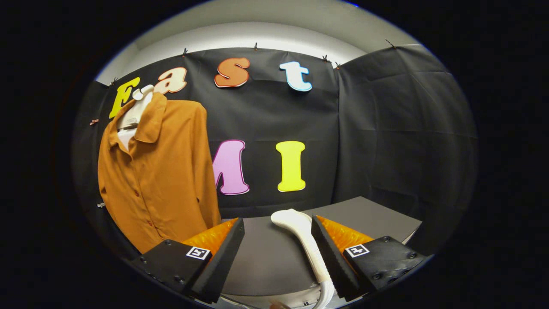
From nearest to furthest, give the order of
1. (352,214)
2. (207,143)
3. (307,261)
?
(307,261) → (207,143) → (352,214)

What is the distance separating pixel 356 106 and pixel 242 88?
733mm

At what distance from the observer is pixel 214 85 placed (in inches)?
24.29

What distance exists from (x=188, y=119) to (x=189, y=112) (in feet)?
0.067

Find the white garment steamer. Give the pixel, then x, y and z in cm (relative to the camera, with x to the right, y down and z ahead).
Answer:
(306, 246), at (5.4, 18.4, 21.0)

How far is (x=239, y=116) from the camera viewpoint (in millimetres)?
681

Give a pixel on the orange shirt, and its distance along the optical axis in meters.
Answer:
(158, 171), 0.214 meters

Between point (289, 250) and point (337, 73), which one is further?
point (337, 73)

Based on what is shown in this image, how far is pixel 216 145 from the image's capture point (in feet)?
2.217

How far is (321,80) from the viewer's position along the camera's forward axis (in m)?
0.792

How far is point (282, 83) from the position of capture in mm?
723

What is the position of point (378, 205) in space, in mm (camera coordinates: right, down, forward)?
(337, 171, 355)

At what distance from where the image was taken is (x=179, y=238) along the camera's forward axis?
20.6 centimetres

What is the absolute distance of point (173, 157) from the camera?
22.7 centimetres

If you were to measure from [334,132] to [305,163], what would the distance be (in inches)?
12.09

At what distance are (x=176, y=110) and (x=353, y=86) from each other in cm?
104.8

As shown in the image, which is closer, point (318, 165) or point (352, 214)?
point (352, 214)

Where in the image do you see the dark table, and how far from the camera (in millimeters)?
[266, 257], 211 millimeters

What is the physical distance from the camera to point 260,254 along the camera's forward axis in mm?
220

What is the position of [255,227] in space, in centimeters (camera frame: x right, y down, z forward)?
(-5.7, 20.2, 32.8)
